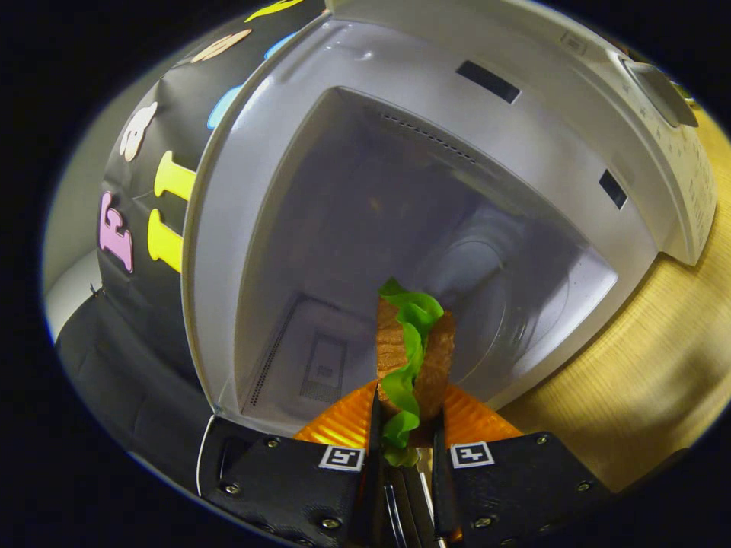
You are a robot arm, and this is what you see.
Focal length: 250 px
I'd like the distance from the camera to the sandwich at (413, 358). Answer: Estimated at 10.1 centimeters.
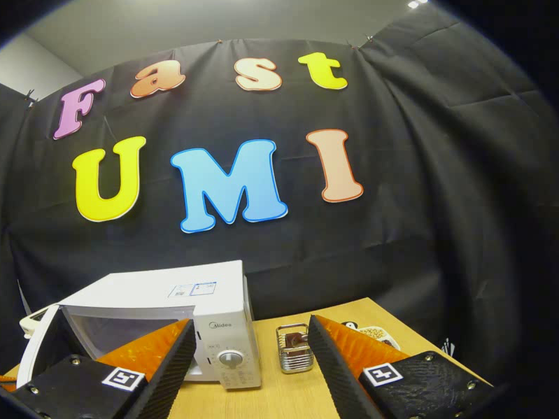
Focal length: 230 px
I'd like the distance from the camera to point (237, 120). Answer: Estimated at 71.0 centimeters.
